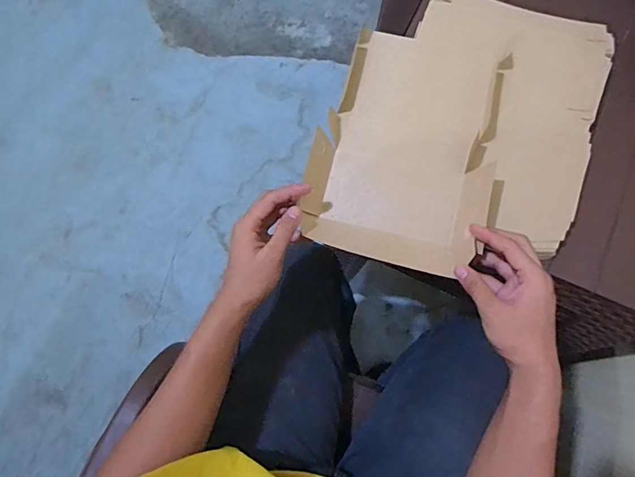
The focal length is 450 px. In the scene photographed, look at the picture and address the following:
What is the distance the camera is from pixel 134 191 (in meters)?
1.219

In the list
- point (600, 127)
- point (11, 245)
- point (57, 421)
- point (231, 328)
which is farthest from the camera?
point (11, 245)

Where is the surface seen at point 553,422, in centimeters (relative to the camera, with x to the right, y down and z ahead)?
(21.5, 16.8, 41.1)

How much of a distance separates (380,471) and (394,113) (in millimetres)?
457

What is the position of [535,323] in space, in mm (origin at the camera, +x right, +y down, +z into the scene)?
(208, 81, 430)

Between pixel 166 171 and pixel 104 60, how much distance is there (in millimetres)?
412

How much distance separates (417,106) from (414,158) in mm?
70

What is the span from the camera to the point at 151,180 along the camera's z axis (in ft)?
4.013

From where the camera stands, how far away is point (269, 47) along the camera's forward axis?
135.1 centimetres

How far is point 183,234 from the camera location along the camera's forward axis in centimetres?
117.9

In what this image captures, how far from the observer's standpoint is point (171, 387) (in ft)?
1.511

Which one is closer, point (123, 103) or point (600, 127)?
point (600, 127)

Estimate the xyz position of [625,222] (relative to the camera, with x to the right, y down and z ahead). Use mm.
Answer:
(377, -19, 552)

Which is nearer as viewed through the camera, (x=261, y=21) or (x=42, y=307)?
(x=42, y=307)

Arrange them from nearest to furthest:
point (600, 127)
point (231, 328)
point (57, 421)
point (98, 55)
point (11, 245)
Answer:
1. point (231, 328)
2. point (600, 127)
3. point (57, 421)
4. point (11, 245)
5. point (98, 55)

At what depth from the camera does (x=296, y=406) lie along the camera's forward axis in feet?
1.940

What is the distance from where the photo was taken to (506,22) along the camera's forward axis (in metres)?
0.617

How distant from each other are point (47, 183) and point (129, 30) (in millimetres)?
523

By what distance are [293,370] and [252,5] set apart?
120.3 cm

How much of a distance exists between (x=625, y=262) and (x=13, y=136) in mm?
1435

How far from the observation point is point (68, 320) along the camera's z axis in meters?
1.147

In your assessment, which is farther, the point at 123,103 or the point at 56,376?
the point at 123,103

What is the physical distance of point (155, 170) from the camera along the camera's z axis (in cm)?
123.1
